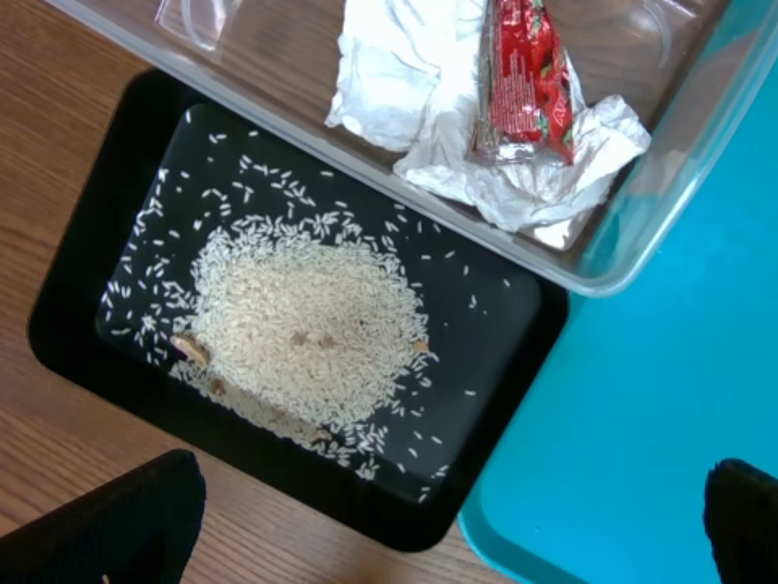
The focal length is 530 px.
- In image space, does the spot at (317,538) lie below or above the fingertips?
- Below.
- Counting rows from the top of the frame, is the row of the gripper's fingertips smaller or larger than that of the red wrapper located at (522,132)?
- Larger.
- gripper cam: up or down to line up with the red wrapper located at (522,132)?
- Up.
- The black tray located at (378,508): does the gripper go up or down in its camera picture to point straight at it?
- Down.
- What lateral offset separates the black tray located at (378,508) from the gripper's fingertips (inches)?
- 1.9 inches to the left.
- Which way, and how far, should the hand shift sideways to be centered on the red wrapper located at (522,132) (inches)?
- 1.3 inches to the right.
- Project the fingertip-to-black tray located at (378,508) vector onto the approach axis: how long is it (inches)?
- 6.6 inches.
